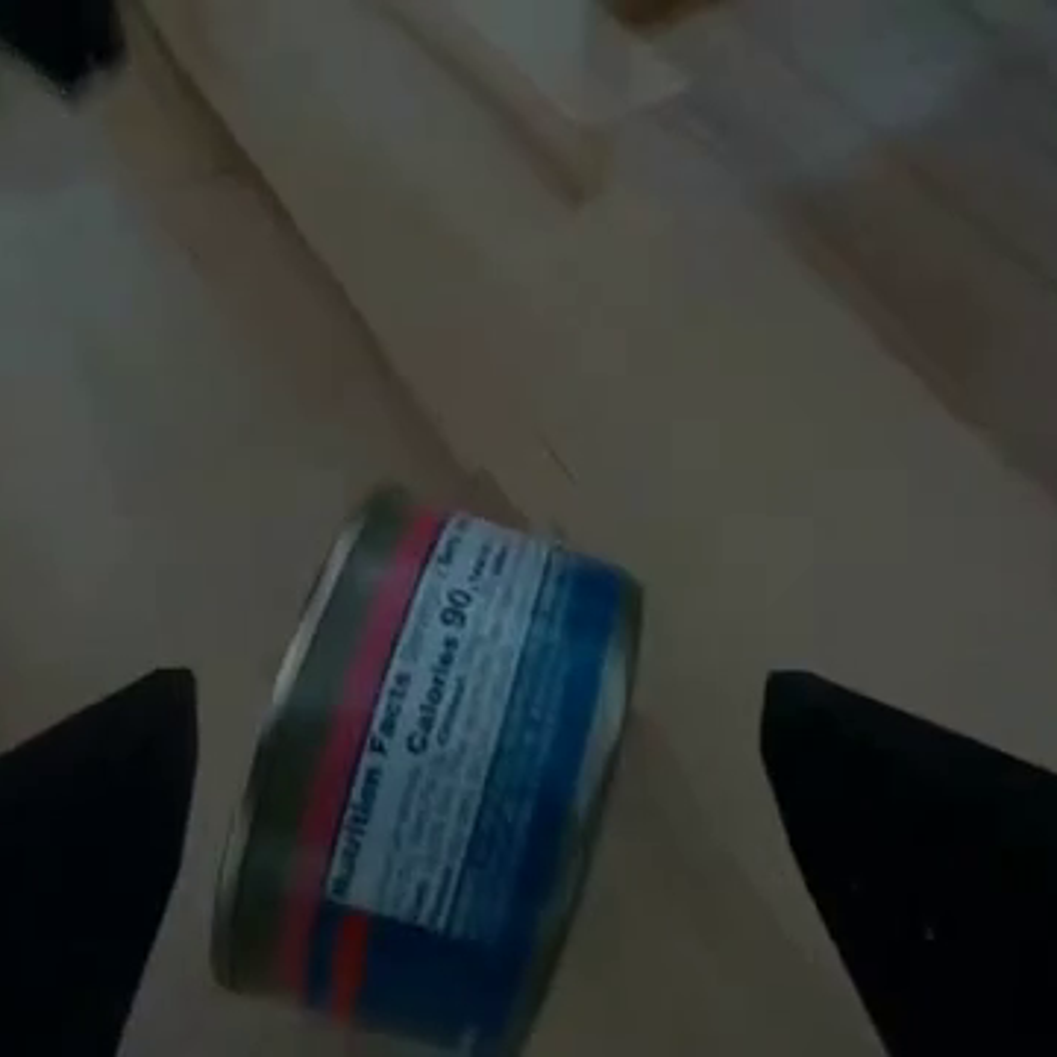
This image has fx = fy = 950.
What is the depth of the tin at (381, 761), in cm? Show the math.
Actual size ≈ 4.5 cm
Endpoints: (264, 725), (597, 830)
Apparent size = √((597 − 264)² + (830 − 725)²) = 349 px
Distance = focal length × actual size / apparent size = 950 × 4.5 / 349 = 12.2 cm
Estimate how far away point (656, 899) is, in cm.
18.3
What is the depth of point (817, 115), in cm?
28.9
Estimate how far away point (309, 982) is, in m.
0.126
